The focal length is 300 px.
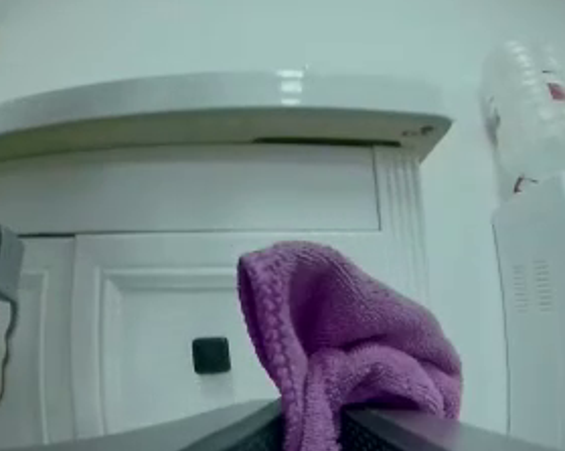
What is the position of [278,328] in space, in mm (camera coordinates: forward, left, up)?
(94, 2, -33)

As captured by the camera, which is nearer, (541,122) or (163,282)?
(163,282)

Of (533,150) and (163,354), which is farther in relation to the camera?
(533,150)

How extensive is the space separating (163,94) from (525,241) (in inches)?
30.66

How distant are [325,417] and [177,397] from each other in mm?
208

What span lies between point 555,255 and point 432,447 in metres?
0.699

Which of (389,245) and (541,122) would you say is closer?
(389,245)

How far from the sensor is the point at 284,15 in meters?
0.939

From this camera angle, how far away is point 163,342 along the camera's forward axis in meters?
0.253

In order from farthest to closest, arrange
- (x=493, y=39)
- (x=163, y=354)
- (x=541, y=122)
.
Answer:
(x=493, y=39) > (x=541, y=122) > (x=163, y=354)

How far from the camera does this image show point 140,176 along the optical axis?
30.0 cm

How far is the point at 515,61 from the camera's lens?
0.673 meters

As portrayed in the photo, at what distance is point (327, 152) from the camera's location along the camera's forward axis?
12.11 inches

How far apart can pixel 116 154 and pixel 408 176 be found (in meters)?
0.307

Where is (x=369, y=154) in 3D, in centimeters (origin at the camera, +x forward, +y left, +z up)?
(30.9, -9.0, 7.6)

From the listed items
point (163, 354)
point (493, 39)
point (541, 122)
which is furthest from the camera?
point (493, 39)

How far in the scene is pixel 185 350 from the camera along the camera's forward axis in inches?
9.93

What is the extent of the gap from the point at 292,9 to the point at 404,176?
95.3 centimetres

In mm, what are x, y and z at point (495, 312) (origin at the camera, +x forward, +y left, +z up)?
(655, -547, -222)

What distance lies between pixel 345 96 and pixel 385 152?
0.076 m

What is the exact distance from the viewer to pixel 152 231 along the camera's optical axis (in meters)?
0.281

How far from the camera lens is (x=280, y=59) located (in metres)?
0.874

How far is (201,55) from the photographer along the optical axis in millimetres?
882
